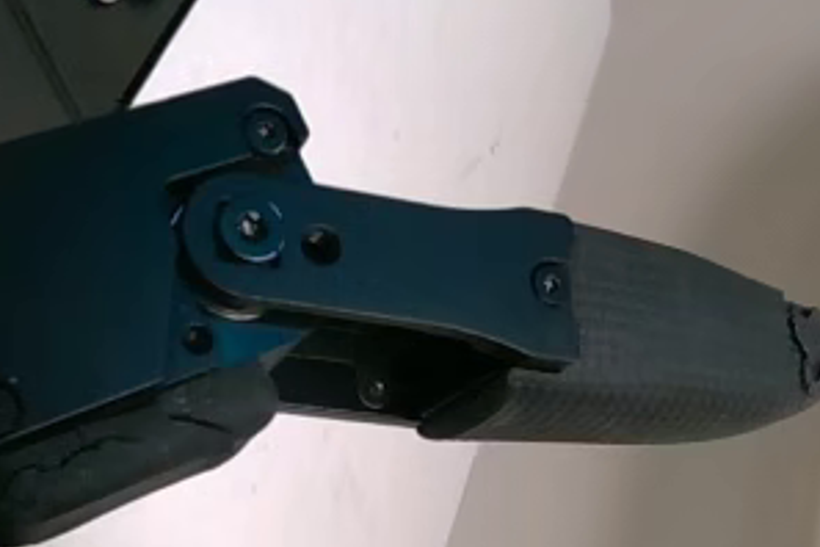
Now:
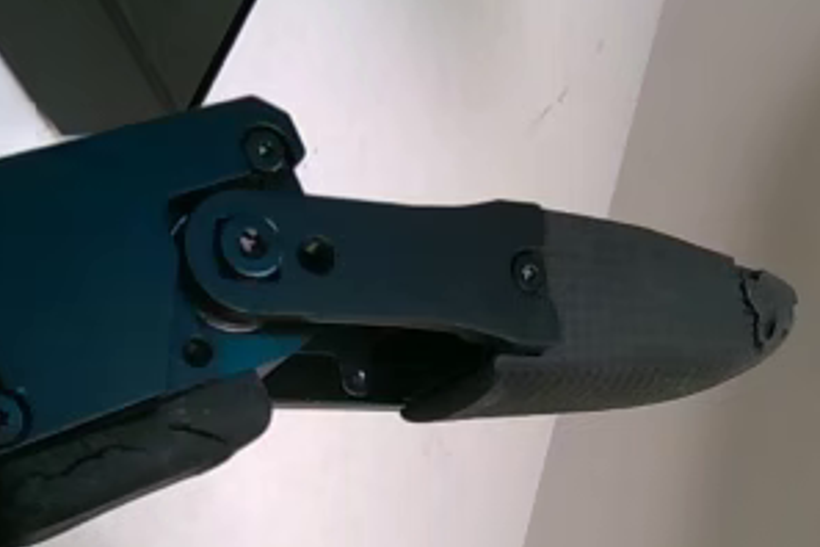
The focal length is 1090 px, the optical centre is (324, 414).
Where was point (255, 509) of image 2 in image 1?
[158, 536]
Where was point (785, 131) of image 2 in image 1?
[710, 193]
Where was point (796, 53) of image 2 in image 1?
[724, 120]
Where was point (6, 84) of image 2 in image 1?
out of view
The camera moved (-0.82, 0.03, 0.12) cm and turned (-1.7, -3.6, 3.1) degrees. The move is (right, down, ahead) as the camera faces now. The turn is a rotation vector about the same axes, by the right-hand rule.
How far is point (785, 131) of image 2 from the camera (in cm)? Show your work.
Match in image 1: (710, 193)
Lens distortion: small
With the camera's turn undone = (710, 193) rotated by (1.7, 3.6, -3.1) degrees = (778, 130)
Shift in x = 778 - 785 = -7 px, too small to triangulate
Estimated depth ≈ 100.6 cm
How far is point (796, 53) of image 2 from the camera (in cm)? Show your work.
Match in image 1: (724, 120)
Lens distortion: small
With the camera's turn undone = (724, 120) rotated by (1.7, 3.6, -3.1) degrees = (789, 53)
Shift in x = 789 - 796 = -7 px, too small to triangulate
Estimated depth ≈ 103.9 cm
